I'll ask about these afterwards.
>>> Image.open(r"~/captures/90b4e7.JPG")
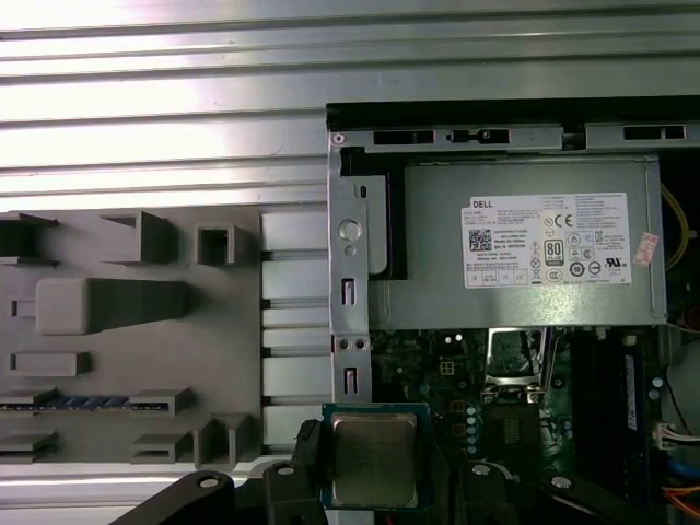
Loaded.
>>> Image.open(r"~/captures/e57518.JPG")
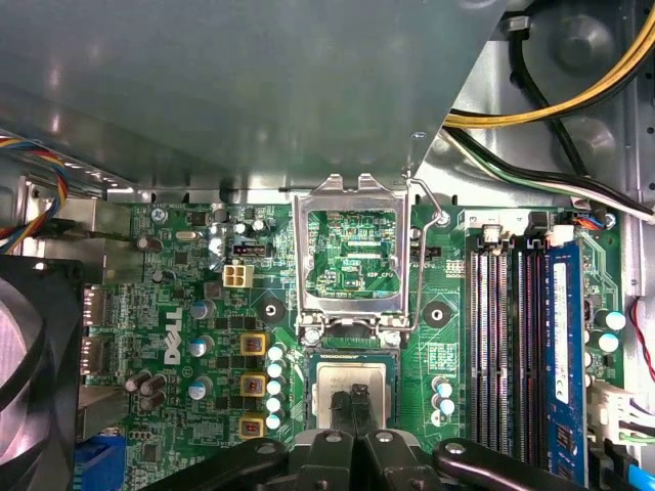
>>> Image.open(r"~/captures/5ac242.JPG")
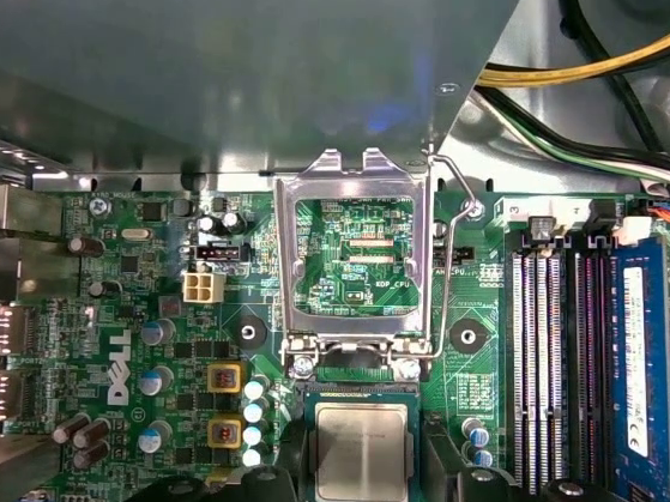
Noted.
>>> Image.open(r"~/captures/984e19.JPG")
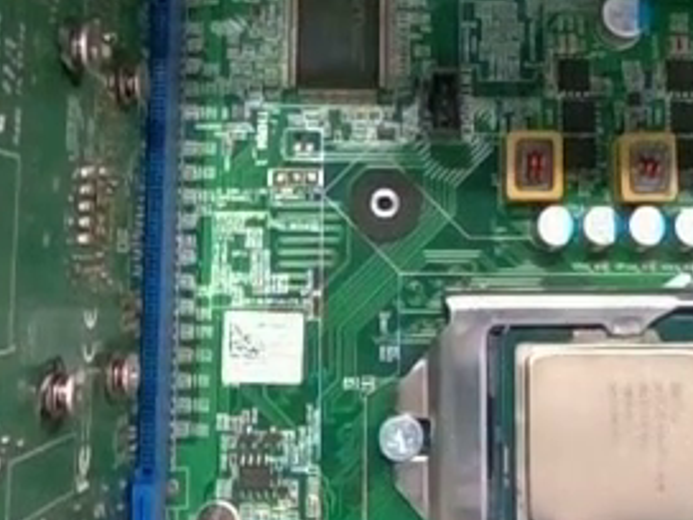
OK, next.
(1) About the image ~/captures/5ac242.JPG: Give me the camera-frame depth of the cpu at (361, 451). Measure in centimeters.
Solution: 15.2 cm.
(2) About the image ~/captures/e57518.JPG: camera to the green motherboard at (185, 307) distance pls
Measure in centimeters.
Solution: 19.0 cm.
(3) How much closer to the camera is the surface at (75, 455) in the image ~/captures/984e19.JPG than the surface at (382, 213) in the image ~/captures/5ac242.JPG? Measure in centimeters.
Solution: 3.5 cm.
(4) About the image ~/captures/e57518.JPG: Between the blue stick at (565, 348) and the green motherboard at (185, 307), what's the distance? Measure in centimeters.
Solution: 16.2 cm.
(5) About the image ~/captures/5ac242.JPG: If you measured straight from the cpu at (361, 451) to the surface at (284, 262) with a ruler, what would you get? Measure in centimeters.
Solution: 6.6 cm.
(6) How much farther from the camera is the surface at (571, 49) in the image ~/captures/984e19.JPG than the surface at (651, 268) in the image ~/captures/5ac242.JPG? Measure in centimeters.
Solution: 3.4 cm.
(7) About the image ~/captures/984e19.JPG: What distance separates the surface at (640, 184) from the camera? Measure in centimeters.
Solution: 15.6 cm.
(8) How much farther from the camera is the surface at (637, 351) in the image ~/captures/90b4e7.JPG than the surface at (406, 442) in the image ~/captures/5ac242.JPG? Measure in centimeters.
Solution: 15.6 cm.
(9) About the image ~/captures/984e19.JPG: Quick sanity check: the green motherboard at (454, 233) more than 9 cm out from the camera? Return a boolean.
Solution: True
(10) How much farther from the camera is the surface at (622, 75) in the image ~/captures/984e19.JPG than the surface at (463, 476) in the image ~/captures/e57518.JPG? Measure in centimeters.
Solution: 6.9 cm.
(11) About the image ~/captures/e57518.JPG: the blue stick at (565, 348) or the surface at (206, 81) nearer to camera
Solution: The surface at (206, 81).
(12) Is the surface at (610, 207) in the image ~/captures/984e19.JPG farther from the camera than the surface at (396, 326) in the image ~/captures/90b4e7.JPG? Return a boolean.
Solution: False
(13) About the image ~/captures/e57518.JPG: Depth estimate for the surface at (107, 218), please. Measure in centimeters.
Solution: 17.7 cm.
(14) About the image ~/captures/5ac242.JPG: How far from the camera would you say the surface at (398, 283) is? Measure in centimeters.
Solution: 16.3 cm.
